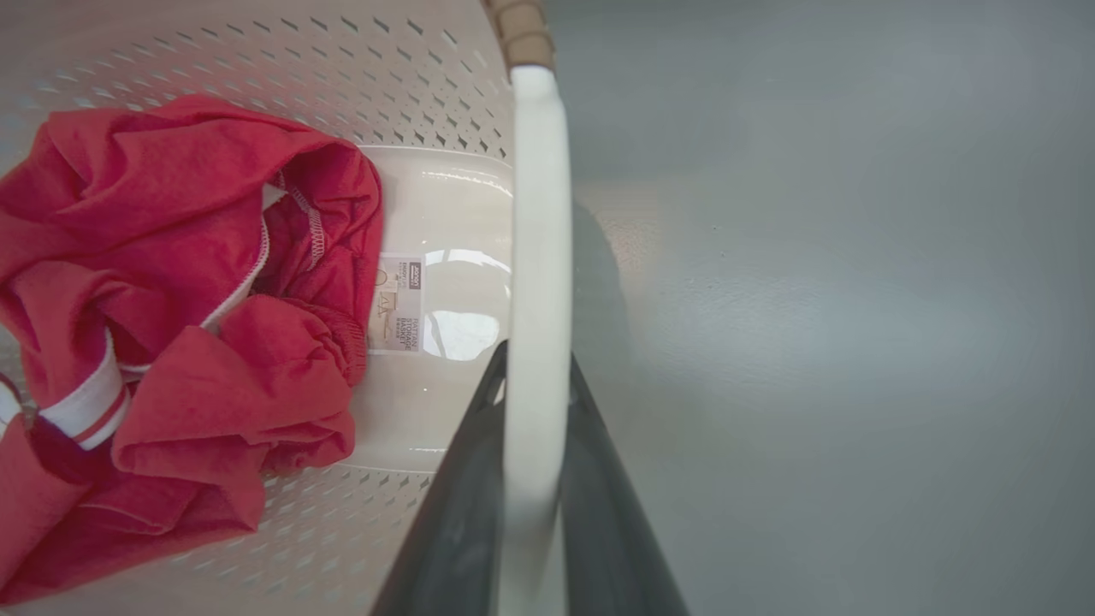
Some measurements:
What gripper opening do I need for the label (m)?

I'd say 0.030m.

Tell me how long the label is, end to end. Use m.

Around 0.060m long.

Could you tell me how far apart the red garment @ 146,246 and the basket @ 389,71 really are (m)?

0.132m

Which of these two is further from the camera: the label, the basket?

The label is the more distant one.

